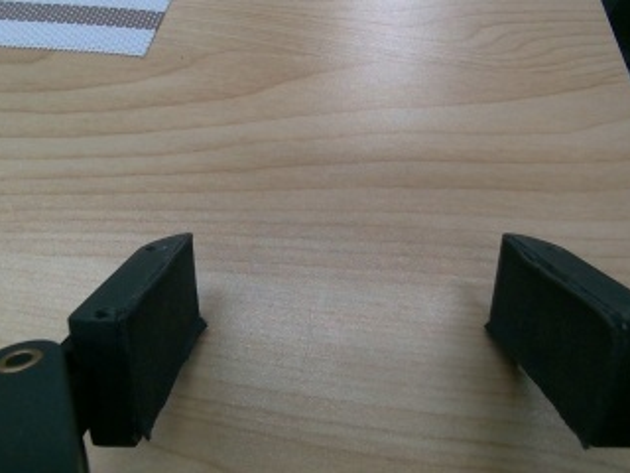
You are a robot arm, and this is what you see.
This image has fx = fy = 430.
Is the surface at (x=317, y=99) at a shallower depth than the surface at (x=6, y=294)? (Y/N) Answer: N.
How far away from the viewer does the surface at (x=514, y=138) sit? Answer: The surface at (x=514, y=138) lies at roughly 13cm from the camera.
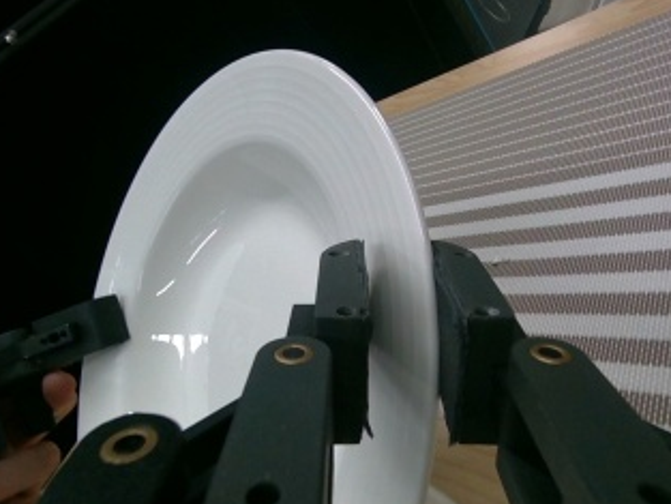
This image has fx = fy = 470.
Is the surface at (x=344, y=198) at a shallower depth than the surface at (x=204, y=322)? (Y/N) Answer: Y.
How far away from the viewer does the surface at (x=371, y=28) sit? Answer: The surface at (x=371, y=28) lies at roughly 135cm from the camera.
